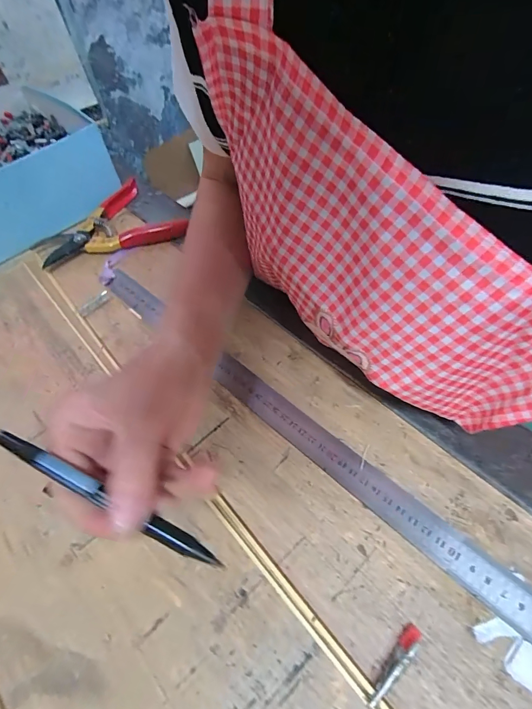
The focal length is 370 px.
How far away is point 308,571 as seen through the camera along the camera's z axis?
246mm

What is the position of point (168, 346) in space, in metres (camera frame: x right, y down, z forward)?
(-0.059, -0.005, 0.224)

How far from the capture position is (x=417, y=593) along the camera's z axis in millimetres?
236

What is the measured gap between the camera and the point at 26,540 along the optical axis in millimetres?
265

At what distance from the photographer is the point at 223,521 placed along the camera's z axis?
264mm

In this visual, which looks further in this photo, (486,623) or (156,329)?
(156,329)

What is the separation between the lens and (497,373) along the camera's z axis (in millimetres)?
224

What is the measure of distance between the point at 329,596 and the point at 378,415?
13.8 centimetres

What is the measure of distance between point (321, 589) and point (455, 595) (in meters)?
0.083

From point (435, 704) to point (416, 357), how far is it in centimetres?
19.1

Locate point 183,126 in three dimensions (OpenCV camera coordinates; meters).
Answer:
(-0.245, -0.673, 1.104)

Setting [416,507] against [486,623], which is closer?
[486,623]

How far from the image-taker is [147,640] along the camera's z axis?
22.9 cm

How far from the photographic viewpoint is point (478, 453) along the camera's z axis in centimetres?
28.4

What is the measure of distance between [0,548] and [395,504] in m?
0.282

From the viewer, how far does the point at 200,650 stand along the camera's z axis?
0.225m

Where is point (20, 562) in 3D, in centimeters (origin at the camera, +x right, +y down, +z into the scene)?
(-17.0, 14.5, 25.5)

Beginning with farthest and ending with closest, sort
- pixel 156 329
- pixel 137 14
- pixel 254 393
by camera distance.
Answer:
pixel 137 14 > pixel 156 329 > pixel 254 393

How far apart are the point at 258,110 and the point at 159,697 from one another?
1.109 ft

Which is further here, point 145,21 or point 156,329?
point 145,21

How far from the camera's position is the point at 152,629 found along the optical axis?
0.232 m

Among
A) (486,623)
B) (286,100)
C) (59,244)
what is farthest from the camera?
(59,244)

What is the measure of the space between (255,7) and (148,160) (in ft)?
3.495
